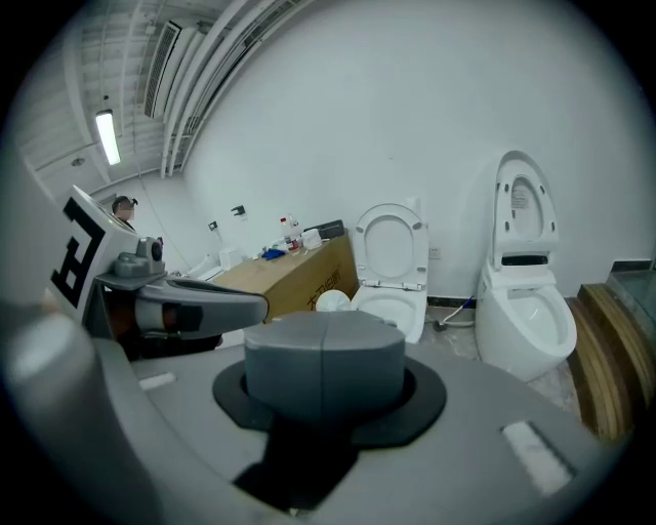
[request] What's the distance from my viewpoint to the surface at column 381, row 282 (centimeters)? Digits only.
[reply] 78.7
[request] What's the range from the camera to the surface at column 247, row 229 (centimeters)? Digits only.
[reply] 179.1
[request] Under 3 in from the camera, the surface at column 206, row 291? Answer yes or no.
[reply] no
